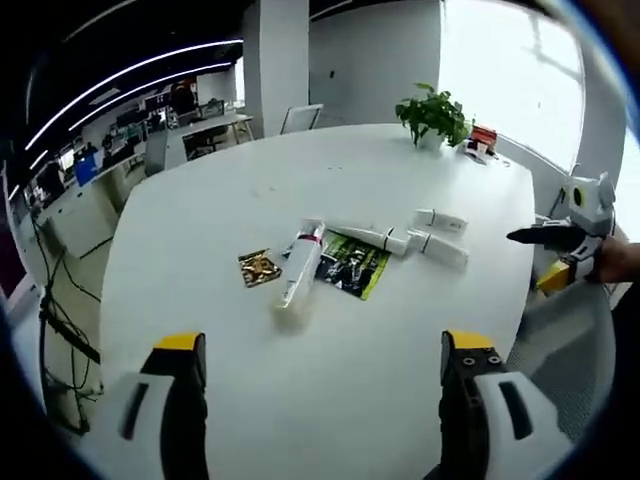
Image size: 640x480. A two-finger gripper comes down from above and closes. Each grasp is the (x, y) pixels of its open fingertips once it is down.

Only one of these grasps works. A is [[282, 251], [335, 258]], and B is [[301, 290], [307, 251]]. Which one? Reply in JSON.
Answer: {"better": "A", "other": "too_narrow"}

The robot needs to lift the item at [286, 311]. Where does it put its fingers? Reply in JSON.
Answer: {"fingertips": [[279, 274], [329, 264]]}

